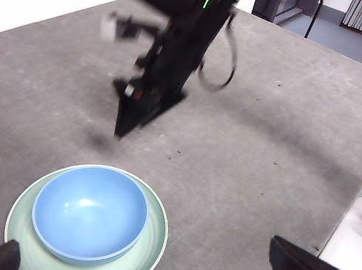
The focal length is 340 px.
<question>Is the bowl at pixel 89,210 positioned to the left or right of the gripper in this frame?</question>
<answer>Left, no doubt.</answer>
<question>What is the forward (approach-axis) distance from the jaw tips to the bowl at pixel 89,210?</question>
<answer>Roughly 305 mm ahead of the tips.</answer>
